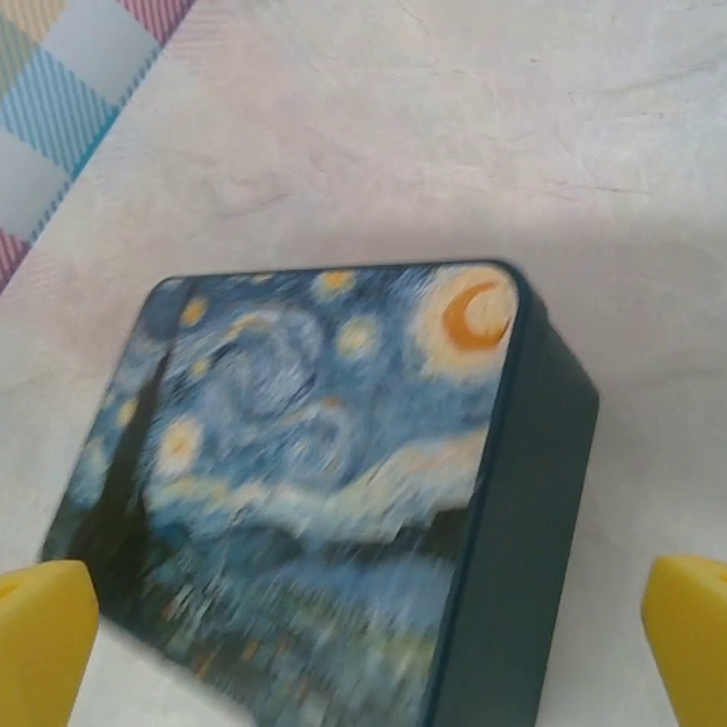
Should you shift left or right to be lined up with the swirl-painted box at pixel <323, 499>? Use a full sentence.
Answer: The side of the gripper that the swirl-painted box at pixel <323, 499> is on is the left.
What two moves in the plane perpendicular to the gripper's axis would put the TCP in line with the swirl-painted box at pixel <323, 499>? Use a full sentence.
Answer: The in-plane displacement from the gripper axis to the swirl-painted box at pixel <323, 499> amounts to 0.4 in to the left and 1.1 in down.
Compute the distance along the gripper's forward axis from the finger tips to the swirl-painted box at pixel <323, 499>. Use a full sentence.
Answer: Ignoring sideways offset, the swirl-painted box at pixel <323, 499> is ahead of the fingertips along the gripper's pointing direction by 2.3 in.
